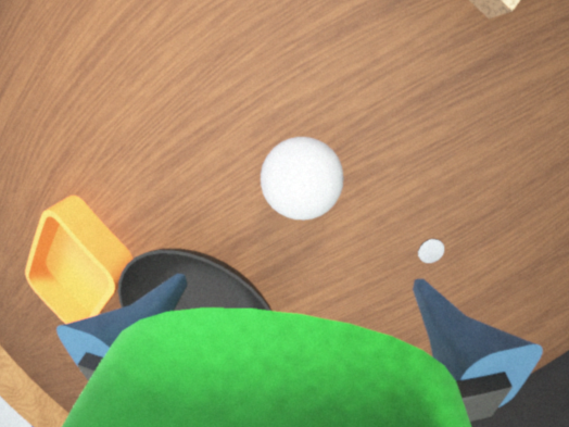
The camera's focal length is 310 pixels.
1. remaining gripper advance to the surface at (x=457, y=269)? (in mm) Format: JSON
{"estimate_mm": 139}
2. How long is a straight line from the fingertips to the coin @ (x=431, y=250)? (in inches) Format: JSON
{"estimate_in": 7.4}
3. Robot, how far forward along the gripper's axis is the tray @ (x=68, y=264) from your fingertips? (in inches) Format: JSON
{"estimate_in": 5.6}
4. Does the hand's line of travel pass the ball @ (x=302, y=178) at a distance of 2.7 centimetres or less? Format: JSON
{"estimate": true}
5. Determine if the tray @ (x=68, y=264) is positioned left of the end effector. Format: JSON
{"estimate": true}
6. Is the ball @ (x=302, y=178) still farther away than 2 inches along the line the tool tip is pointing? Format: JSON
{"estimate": true}
